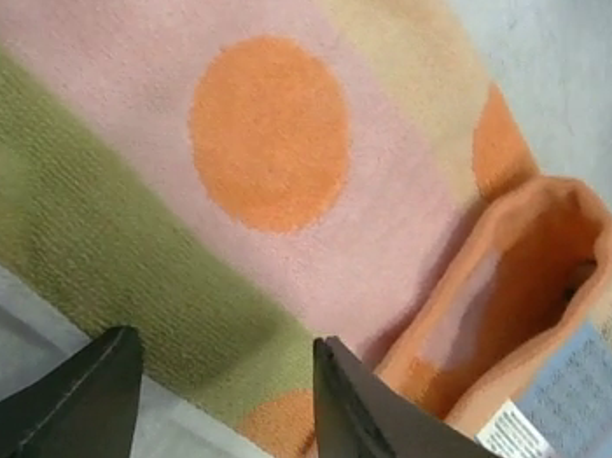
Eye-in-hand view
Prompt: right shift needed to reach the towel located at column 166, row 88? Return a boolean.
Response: False

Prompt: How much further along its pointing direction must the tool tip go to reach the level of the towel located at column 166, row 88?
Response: Approximately 4.2cm

